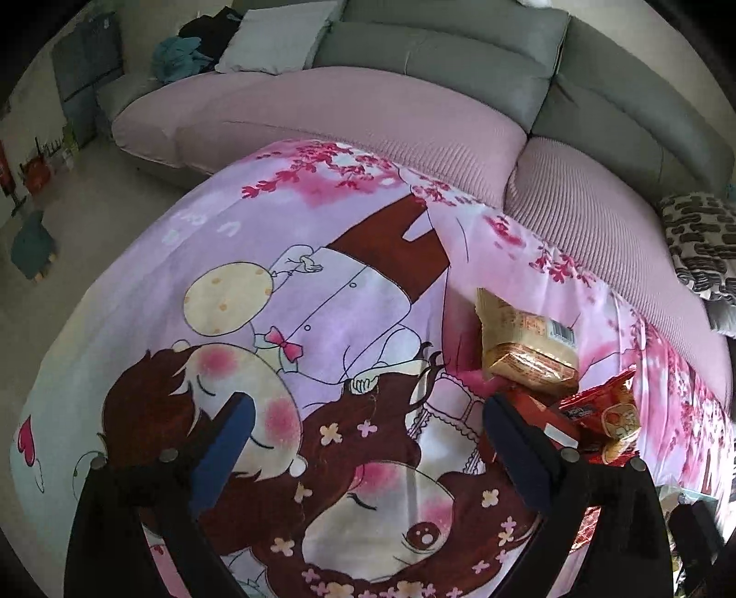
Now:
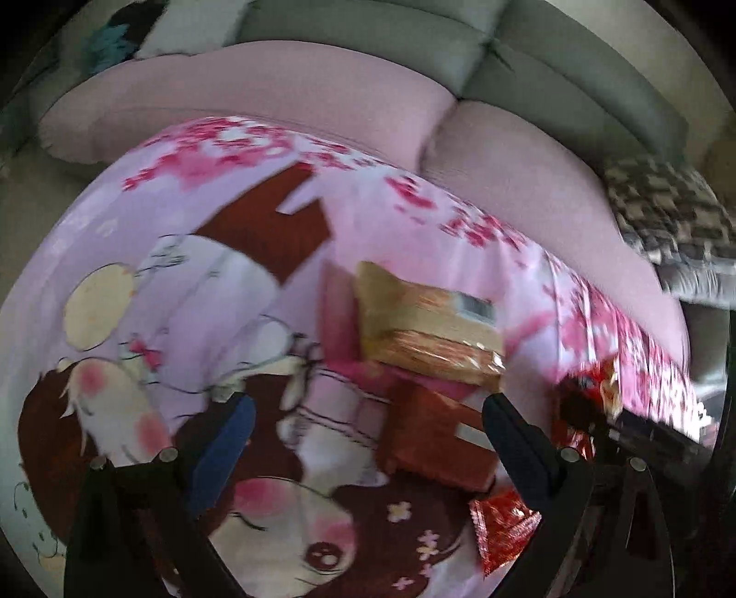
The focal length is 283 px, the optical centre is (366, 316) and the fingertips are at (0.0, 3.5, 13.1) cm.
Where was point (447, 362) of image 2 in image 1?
[541, 373]
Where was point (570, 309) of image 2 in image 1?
[629, 341]
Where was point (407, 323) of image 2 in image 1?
[516, 339]
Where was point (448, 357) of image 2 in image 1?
[542, 369]
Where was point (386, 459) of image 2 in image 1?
[486, 452]
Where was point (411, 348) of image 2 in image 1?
[518, 360]
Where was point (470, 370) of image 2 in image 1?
[555, 381]
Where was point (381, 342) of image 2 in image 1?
[495, 353]
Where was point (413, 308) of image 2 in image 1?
[520, 328]
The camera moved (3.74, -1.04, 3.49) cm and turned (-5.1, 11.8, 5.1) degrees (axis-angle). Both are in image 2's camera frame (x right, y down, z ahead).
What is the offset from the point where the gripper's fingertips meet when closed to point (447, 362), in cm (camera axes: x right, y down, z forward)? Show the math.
In image 1: (541, 373)
Lens distortion: too large to triangulate
Estimated depth ≈ 13.8 cm
Right of the camera ≈ 4.1 cm
Down from the camera ≈ 2.3 cm
From the fingertips = (right, down, depth) − fingertips = (4.1, 2.3, 13.8) − (0.0, 3.5, 13.1) = (4.1, -1.2, 0.7) cm
If I closed now, would that point be between the fingertips? maybe
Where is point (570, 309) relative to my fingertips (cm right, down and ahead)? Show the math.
In image 1: (629, 341)
Lens distortion: too large to triangulate
Estimated depth ≈ 22.0 cm
Right of the camera ≈ 19.5 cm
Down from the camera ≈ -0.7 cm
From the fingertips = (right, down, depth) − fingertips = (19.5, -0.7, 22.0) − (0.0, 3.5, 13.1) = (19.5, -4.2, 8.9) cm
If I closed now, would that point be between the fingertips? no
